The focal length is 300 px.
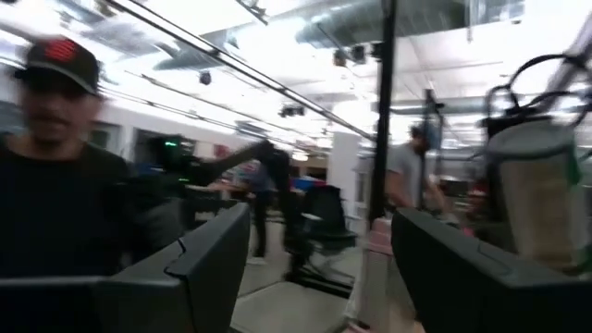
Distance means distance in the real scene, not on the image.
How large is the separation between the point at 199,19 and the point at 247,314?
2.979 m

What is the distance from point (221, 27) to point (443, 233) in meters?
3.643

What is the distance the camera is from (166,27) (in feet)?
9.430

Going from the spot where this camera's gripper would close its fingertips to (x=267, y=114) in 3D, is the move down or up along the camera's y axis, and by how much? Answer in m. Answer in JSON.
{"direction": "up", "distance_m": 0.947}

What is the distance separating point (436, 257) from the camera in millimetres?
77

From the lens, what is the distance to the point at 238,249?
89 millimetres

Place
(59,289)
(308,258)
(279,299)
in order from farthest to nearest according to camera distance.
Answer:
(279,299), (308,258), (59,289)

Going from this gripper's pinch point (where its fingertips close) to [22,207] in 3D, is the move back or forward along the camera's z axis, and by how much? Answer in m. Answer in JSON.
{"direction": "forward", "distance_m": 0.446}

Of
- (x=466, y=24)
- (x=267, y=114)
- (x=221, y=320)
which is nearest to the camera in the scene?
(x=221, y=320)

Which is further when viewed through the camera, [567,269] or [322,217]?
[322,217]

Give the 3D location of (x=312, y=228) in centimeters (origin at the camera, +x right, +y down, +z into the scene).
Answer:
(20.7, 74.7, 352.9)

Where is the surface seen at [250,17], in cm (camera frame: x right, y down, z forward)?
(-44.7, -148.6, 302.7)

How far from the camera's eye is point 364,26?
2.848m

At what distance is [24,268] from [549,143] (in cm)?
76.4

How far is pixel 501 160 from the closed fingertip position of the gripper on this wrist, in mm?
108

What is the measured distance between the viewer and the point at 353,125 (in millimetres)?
5491

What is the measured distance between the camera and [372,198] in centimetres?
82.7

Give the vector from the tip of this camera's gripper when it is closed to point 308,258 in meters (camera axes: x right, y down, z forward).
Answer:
(0.035, 0.289, 0.872)

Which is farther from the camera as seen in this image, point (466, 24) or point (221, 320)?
point (466, 24)

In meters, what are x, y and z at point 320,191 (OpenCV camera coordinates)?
(0.324, 0.333, 3.757)

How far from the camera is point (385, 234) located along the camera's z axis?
645mm

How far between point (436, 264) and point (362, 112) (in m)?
5.659

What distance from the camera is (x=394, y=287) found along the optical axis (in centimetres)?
63.0

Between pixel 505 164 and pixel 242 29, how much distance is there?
3484 mm

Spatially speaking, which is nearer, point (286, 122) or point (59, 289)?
point (59, 289)

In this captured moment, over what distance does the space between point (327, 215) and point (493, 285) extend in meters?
3.628

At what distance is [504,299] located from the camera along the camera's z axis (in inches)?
2.20
